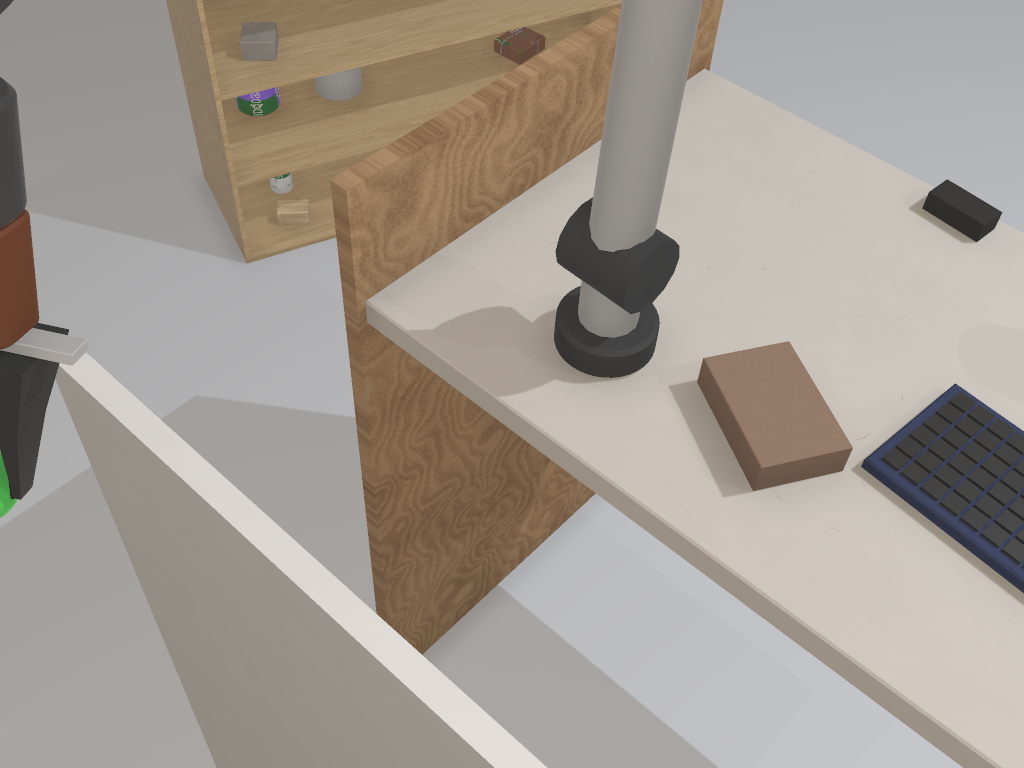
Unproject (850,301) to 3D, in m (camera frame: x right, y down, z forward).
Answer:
(0.319, -0.078, 1.060)

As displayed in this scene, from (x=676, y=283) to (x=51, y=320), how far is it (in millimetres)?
1397

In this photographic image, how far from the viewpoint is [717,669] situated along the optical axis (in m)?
1.651

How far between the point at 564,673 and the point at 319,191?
1.147 metres

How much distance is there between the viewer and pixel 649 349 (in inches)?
38.53

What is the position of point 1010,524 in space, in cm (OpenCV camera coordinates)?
(39.1, 11.0, 88.2)

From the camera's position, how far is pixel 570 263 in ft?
3.040

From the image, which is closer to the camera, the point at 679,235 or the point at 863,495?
the point at 863,495

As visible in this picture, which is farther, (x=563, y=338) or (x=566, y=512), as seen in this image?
(x=566, y=512)

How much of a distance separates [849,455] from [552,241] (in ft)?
1.174

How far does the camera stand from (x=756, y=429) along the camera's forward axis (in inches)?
35.92

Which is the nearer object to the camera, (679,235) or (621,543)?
(679,235)

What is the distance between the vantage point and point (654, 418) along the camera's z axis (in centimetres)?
95.9

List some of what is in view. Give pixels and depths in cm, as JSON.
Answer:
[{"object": "box", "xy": [773, 415], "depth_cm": 92.3}]

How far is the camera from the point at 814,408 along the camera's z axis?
92.9 centimetres

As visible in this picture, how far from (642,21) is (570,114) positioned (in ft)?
1.253

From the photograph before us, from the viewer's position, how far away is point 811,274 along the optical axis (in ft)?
3.549

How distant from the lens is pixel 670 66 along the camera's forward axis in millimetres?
771
